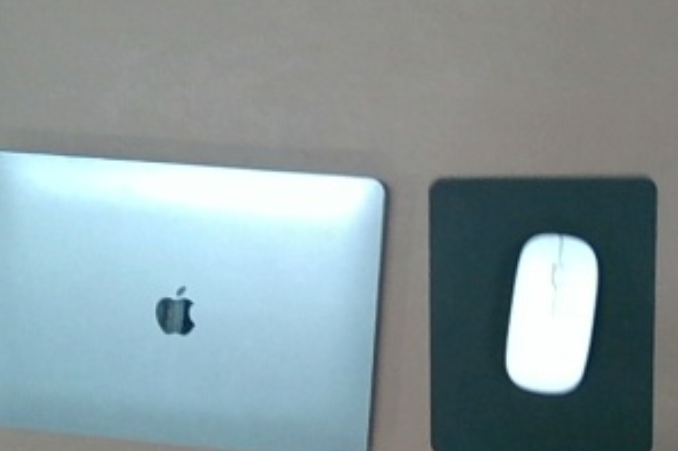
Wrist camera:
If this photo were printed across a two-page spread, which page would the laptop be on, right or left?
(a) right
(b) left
(b) left

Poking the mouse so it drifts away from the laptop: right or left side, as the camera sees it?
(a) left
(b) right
(a) left

